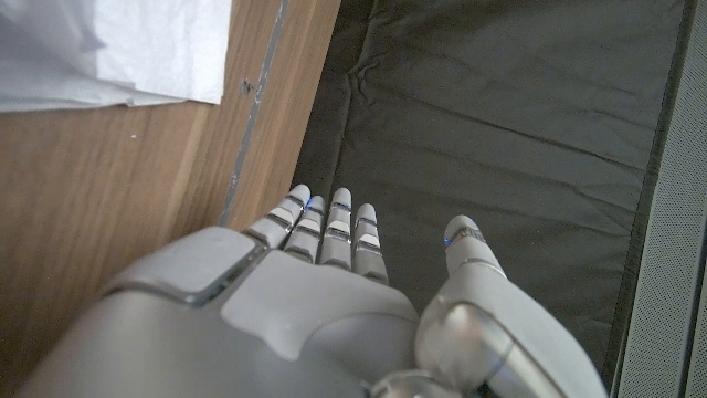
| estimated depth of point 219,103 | 171 mm. |
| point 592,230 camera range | 574 mm. |
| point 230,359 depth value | 49 mm. |
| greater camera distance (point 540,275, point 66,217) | Point 540,275. |
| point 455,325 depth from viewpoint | 52 mm. |
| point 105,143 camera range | 105 mm. |
